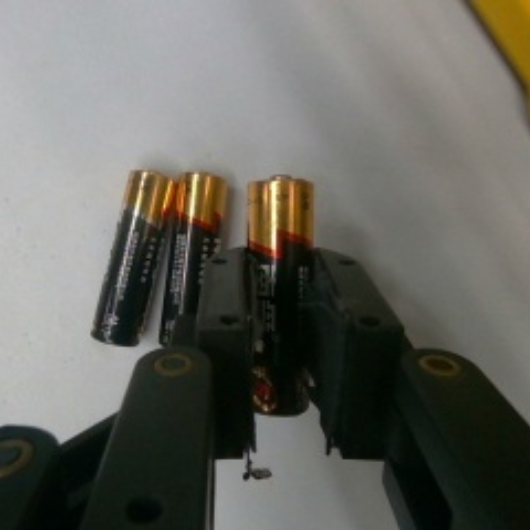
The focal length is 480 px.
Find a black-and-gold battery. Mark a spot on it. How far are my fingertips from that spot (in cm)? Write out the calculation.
Where the fingertips would meet: at (269, 292), depth ≈ 11.2 cm
Black-and-gold battery: at (281, 193), depth ≈ 8.5 cm
Forward = object depth - fingertip depth = 8.5 - 11.2 = -2.7 cm
Right of the fingertips ≈ 0.0 cm
Down from the fingertips ≈ -1.9 cm
Total distance = sqrt(forward^2 + right^2 + down^2) = sqrt((-2.7)^2 + 0.0^2 + (-1.9)^2) = 3.3 cm
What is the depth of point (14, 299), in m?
0.146
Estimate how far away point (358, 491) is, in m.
0.141
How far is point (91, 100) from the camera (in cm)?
14.7
